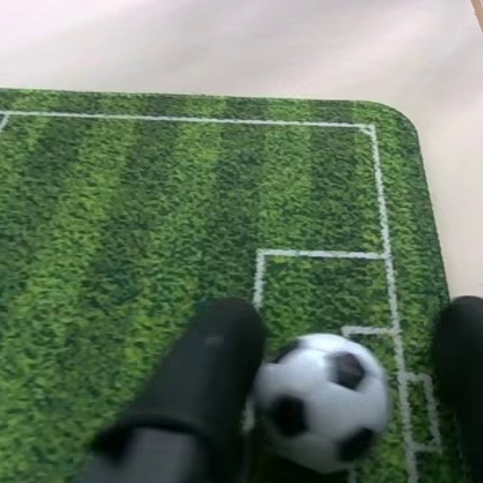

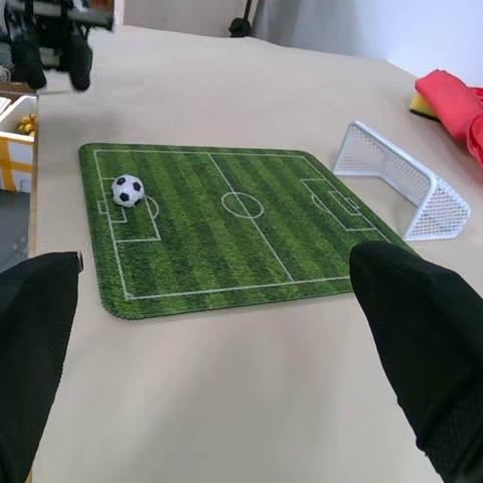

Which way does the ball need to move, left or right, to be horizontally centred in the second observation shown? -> right
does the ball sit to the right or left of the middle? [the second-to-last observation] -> right
